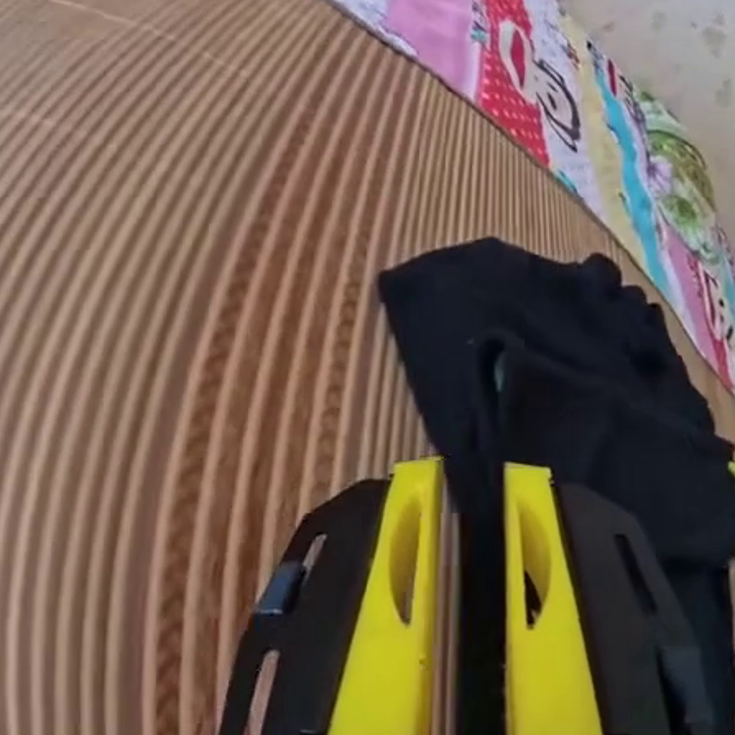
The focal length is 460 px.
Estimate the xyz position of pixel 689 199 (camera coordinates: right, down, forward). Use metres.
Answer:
(0.712, -0.438, 0.893)

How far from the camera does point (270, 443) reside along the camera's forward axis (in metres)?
0.199

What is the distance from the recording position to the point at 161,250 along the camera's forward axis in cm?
20.2

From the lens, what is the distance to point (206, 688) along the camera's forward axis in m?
0.145

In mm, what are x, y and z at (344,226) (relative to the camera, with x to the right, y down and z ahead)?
(-15, -81, 269)

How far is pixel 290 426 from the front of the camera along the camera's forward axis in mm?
207

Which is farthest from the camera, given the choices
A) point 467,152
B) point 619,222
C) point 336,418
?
point 619,222

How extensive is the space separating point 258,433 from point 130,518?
0.209 ft

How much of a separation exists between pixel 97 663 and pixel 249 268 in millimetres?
176

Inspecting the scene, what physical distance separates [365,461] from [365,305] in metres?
0.086

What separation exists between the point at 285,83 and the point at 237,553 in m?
0.277

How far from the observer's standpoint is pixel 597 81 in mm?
838

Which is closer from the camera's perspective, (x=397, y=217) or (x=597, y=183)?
(x=397, y=217)

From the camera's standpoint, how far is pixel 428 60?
0.402 meters

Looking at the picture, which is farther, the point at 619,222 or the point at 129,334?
the point at 619,222

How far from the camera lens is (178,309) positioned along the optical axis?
198mm

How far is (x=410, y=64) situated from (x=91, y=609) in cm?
44.4

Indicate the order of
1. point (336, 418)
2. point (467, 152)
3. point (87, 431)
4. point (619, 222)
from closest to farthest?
point (87, 431)
point (336, 418)
point (467, 152)
point (619, 222)

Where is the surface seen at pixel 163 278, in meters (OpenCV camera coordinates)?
(-0.089, -0.041, 0.199)

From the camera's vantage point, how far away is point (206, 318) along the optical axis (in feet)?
0.668

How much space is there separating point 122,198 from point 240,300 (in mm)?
75

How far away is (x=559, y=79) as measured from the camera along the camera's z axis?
640 millimetres

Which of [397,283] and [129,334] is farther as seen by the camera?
[397,283]
